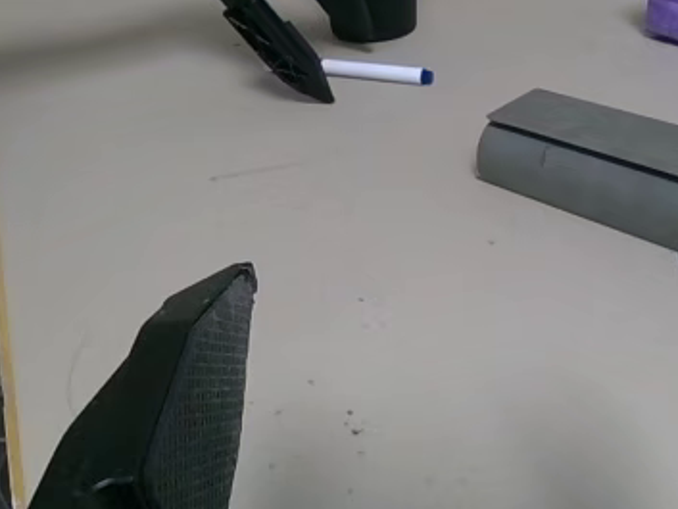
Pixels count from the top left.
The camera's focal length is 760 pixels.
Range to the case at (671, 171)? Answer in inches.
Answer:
11.1 inches
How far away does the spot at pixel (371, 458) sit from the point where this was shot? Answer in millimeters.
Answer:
226 millimeters
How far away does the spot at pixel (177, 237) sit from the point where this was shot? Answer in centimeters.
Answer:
33.9 centimeters
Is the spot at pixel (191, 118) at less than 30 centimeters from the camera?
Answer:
no
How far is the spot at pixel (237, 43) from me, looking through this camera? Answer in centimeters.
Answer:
53.5 centimeters
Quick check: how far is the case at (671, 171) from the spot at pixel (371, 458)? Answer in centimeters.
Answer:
16.1 centimeters
